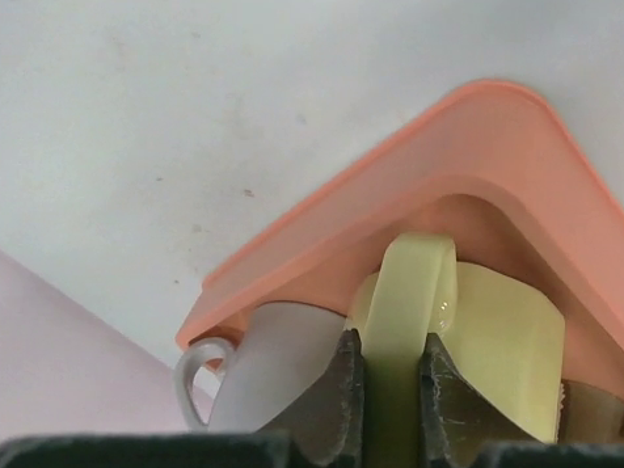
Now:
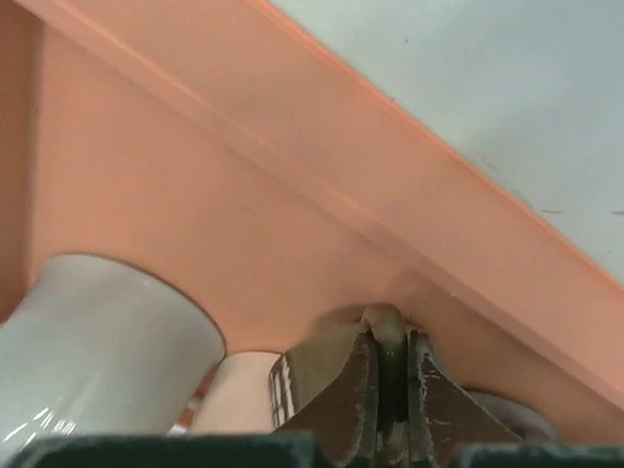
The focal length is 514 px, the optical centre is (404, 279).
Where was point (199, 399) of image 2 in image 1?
hidden
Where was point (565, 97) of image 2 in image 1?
out of view
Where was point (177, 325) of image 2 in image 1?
hidden
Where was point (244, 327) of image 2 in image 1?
hidden
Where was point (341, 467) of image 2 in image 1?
on the gripper
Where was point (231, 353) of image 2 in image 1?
hidden
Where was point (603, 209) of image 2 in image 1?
out of view
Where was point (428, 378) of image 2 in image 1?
on the gripper
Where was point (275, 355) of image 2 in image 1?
hidden
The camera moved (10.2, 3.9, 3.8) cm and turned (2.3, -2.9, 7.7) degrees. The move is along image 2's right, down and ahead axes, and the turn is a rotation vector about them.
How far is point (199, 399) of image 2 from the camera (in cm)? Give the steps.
In image 1: hidden, so can't triangulate
Depth ≈ 23.6 cm
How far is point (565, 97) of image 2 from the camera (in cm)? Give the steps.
In image 1: out of view, so can't triangulate
Depth ≈ 12.6 cm
